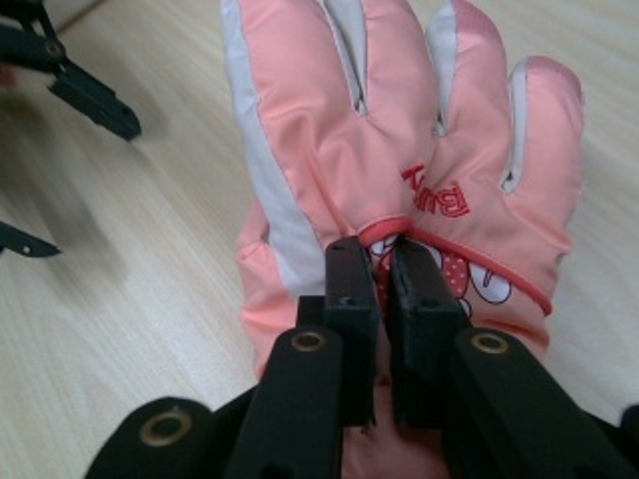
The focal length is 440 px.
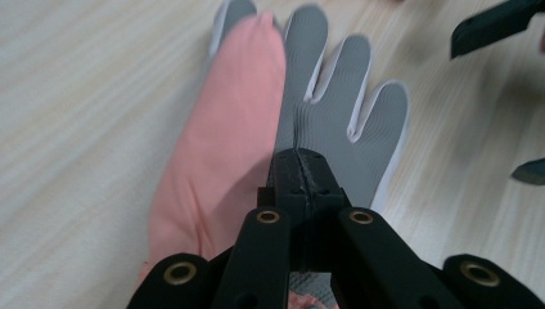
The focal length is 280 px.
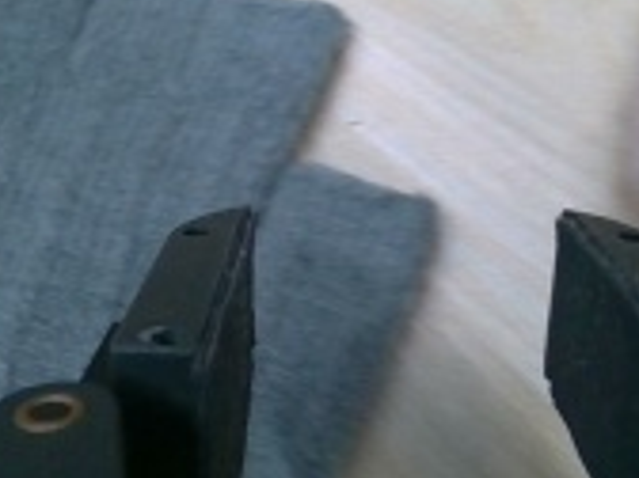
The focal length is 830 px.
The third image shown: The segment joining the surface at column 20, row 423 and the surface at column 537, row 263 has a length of 9 cm.
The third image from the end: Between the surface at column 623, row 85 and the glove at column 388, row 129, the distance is 16 cm.
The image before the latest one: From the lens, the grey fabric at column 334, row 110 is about 15 cm away.
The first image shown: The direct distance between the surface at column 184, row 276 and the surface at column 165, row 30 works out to 15 cm.
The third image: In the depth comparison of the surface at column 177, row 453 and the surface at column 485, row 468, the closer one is the surface at column 177, row 453.
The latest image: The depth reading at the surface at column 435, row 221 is 14 cm.
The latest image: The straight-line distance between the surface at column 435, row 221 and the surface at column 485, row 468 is 4 cm.
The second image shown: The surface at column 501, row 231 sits 16 cm from the camera.
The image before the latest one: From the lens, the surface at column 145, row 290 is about 5 cm away.
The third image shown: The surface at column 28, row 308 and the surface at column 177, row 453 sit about 8 cm from each other.
